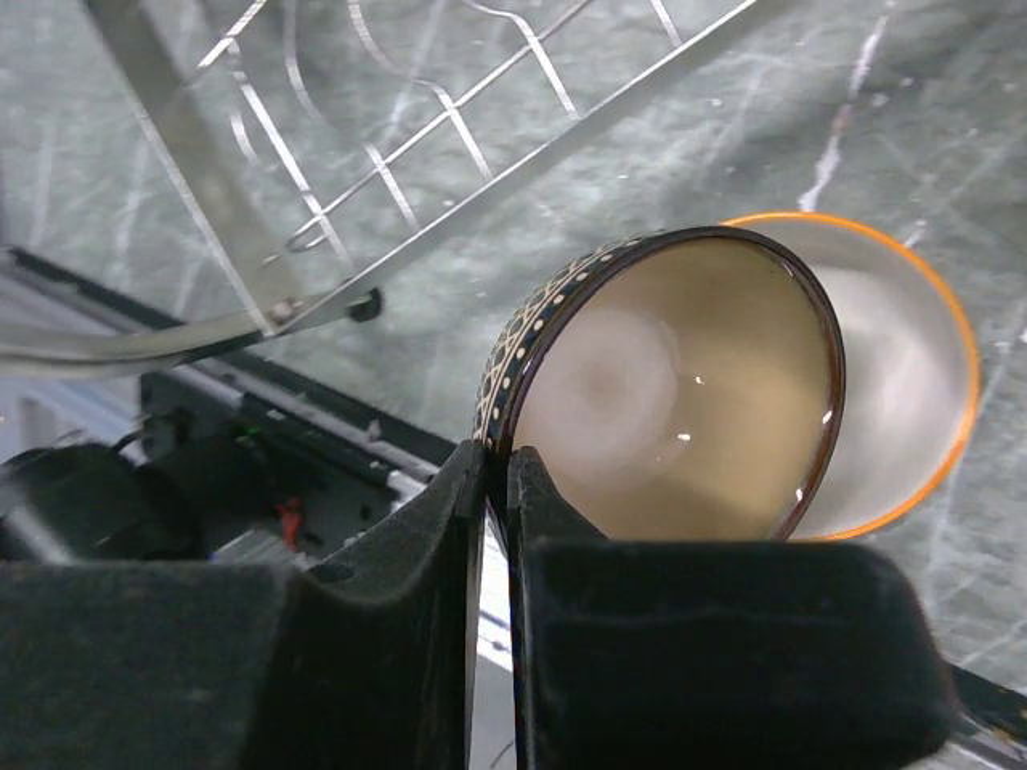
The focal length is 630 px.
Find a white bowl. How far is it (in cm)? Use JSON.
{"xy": [907, 336], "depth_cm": 21.5}
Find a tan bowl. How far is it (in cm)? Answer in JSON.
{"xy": [671, 369], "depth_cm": 18.3}
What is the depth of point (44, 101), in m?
0.390
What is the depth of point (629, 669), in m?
0.030
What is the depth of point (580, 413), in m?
0.180
